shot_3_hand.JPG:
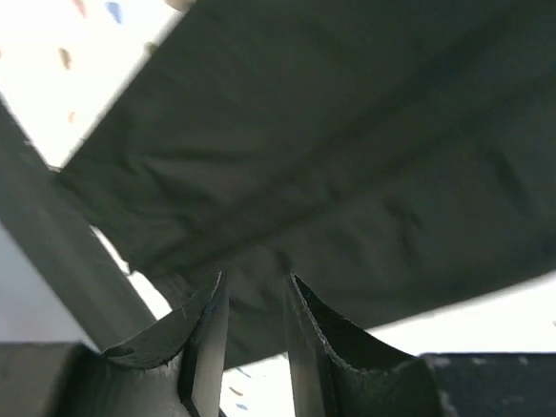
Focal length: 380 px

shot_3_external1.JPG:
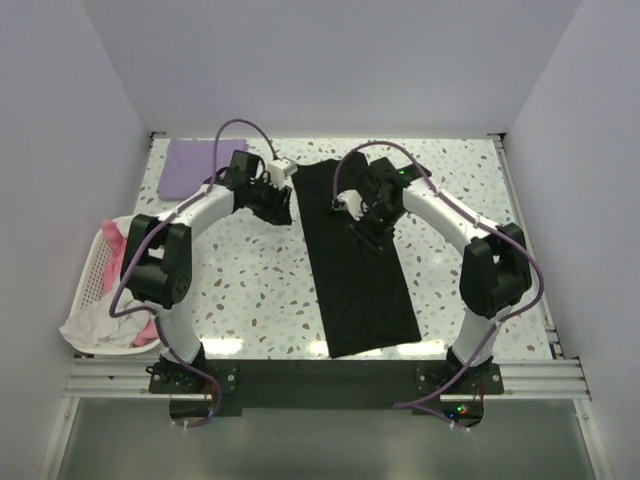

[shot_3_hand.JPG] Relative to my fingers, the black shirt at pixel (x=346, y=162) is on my right.
